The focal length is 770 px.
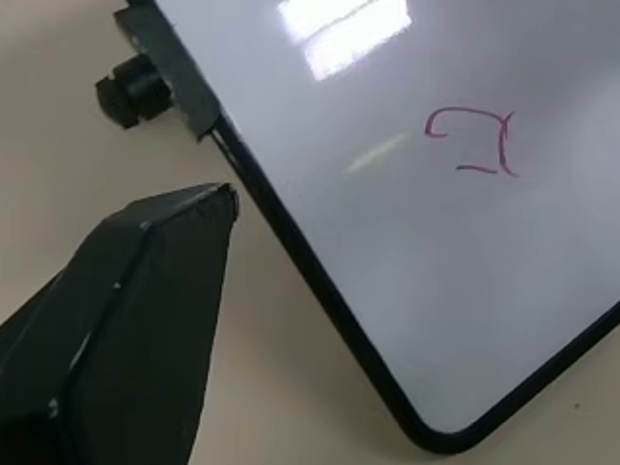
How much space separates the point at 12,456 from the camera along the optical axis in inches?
2.53

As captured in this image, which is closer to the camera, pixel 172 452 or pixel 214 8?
pixel 172 452

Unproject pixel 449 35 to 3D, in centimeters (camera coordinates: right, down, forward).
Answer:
(3.5, -5.0, 18.8)

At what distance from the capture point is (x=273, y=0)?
0.182 meters

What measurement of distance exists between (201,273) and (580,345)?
12.8 centimetres

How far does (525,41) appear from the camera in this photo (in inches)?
7.50

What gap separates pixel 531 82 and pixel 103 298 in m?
0.147

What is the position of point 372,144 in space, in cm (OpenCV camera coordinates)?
(1.5, -2.1, 18.5)

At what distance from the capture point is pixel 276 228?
18.4cm

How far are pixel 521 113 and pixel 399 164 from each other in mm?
35

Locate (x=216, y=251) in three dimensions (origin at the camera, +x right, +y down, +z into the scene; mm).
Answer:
(-12, 2, 103)

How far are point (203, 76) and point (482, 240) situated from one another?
0.256 feet

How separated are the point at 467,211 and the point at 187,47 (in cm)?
7.8

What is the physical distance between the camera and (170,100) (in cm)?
17.8

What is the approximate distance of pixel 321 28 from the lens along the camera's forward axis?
0.602 feet

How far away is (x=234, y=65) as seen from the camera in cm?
18.1

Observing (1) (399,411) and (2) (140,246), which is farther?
(1) (399,411)

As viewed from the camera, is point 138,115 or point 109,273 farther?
point 138,115

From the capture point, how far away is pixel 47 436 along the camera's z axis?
0.065 meters

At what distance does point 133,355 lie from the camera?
0.244ft

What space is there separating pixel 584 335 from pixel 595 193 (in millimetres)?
37
